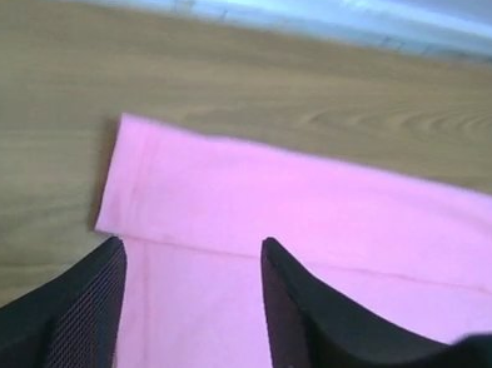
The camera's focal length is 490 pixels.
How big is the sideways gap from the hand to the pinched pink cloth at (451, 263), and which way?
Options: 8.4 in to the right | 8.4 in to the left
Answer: 8.4 in to the right
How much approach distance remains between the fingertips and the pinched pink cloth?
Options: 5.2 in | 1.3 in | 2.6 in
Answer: 5.2 in
